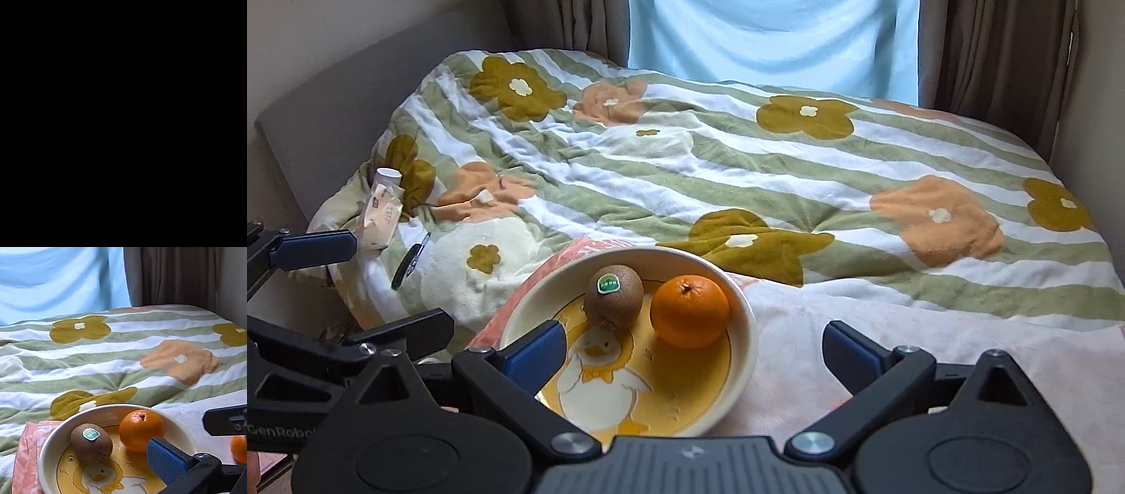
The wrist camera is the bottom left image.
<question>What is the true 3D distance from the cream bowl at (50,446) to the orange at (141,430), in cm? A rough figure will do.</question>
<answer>Straight line: 12 cm.</answer>
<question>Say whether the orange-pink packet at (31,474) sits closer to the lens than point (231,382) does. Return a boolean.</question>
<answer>True</answer>
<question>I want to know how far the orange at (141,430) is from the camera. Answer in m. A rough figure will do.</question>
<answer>I'd estimate 0.33 m.</answer>
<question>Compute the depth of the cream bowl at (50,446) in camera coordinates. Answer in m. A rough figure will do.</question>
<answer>Roughly 0.32 m.</answer>
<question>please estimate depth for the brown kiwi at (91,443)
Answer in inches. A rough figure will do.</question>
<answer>About 13 in from the camera.</answer>
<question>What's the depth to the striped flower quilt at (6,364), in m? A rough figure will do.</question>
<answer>0.90 m.</answer>
